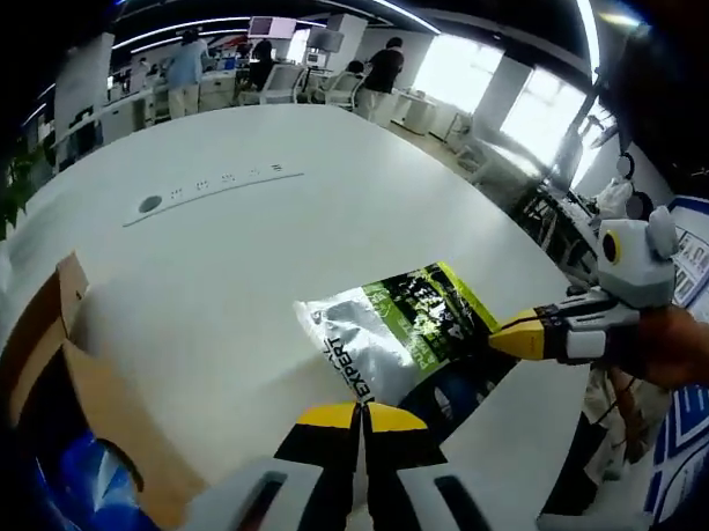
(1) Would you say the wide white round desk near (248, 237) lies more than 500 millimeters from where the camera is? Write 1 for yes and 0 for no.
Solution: 0
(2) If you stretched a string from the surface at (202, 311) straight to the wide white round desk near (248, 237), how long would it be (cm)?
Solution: 10.1 centimeters
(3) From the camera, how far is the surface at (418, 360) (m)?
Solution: 0.141 meters
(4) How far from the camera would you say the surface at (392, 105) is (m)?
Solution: 3.016 meters
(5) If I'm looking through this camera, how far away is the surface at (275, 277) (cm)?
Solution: 22.6 centimeters
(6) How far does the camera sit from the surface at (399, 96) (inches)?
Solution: 122.7 inches
